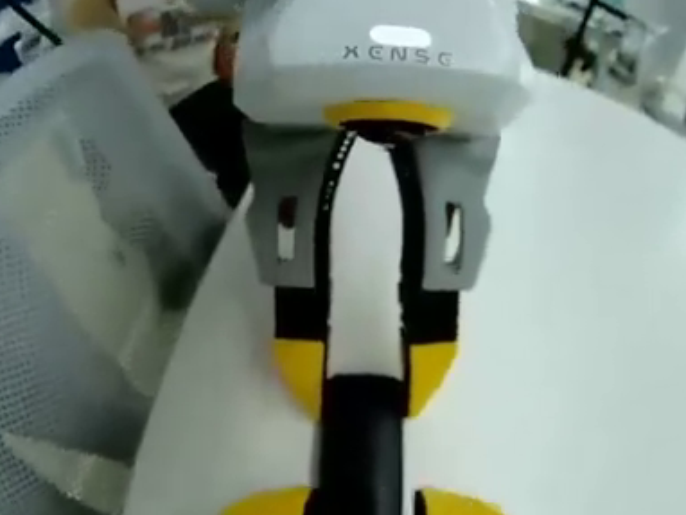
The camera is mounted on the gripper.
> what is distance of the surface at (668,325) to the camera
22.0 centimetres, roughly.
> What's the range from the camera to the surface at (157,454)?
That's 15.6 centimetres.
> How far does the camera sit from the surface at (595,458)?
The surface at (595,458) sits about 15.9 centimetres away.
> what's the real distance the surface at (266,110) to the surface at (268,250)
The distance is about 6.8 centimetres.
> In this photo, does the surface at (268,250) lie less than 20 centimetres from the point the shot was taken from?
yes
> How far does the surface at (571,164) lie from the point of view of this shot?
It's 34.3 centimetres away.
